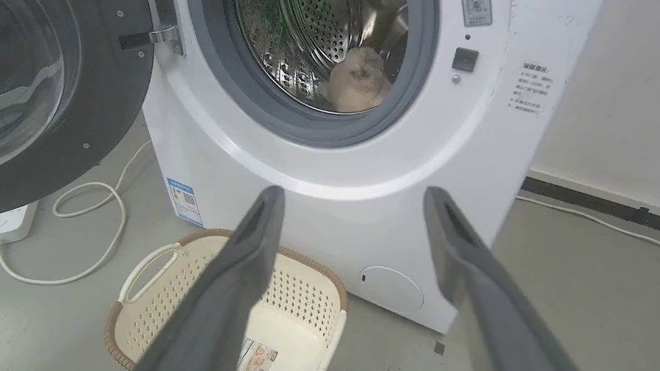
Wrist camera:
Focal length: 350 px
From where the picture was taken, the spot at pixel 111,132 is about 512 mm away.
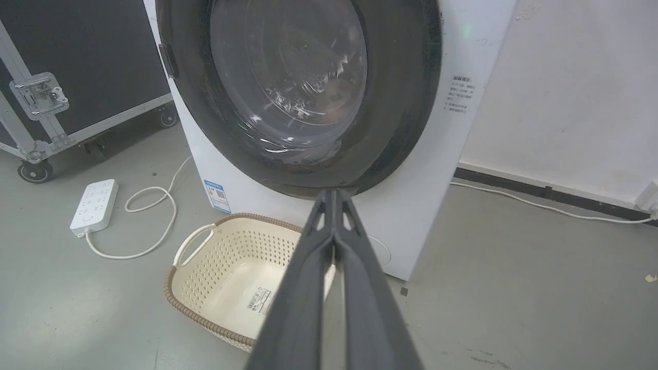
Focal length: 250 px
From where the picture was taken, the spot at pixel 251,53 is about 456 mm away.
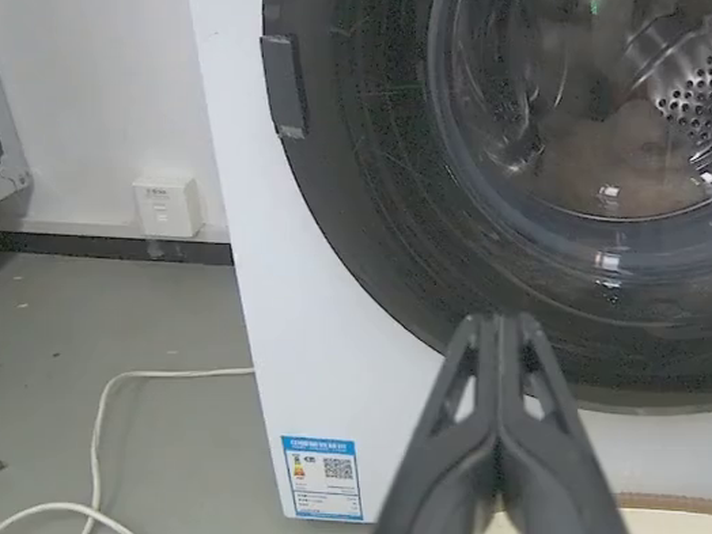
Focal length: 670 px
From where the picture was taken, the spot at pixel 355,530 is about 696 mm away.
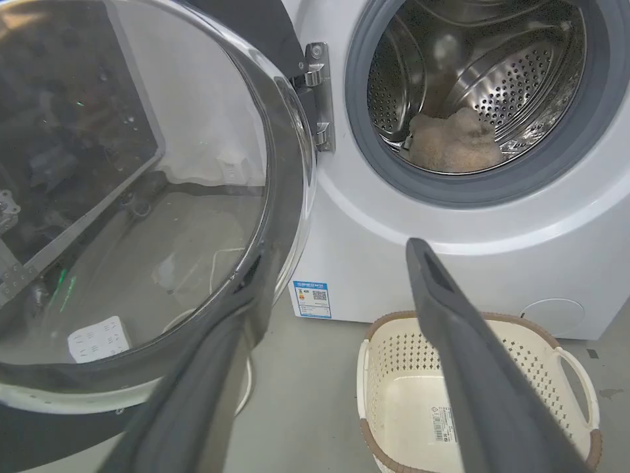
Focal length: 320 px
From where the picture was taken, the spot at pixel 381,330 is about 521 mm away.
